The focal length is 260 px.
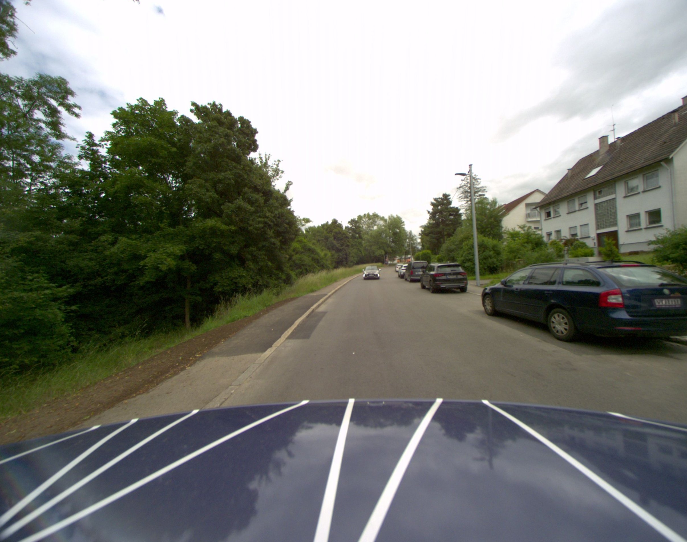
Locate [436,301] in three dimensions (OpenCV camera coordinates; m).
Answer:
(5.19, 1.69, 14.26)

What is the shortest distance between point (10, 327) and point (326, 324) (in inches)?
354

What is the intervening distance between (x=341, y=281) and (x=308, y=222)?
415 inches

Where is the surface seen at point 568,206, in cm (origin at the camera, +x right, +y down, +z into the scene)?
(2374, -680, 2653)

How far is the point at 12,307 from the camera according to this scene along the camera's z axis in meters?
7.53

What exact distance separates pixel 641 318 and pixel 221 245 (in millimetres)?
14071

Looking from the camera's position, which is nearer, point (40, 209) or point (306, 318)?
point (306, 318)

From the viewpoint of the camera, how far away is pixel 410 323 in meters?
9.02

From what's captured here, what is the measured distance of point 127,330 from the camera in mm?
13318

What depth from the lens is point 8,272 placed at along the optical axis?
9.43 meters

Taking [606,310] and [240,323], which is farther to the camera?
[240,323]

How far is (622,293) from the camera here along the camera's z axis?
14.6 ft

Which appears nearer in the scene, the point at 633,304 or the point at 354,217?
the point at 633,304

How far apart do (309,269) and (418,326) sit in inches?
890

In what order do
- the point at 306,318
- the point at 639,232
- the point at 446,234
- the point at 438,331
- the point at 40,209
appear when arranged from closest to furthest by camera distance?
the point at 438,331, the point at 306,318, the point at 40,209, the point at 639,232, the point at 446,234

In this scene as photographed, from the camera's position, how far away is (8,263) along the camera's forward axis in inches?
364

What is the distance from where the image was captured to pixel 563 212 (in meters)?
27.3

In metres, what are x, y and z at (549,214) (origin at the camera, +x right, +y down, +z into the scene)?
(24.11, -6.61, 29.50)

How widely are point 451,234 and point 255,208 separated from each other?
52706 mm

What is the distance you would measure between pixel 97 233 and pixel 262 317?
12059 millimetres

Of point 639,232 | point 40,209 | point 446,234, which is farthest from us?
point 446,234

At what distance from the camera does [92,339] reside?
1182 centimetres

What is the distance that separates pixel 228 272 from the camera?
13802mm
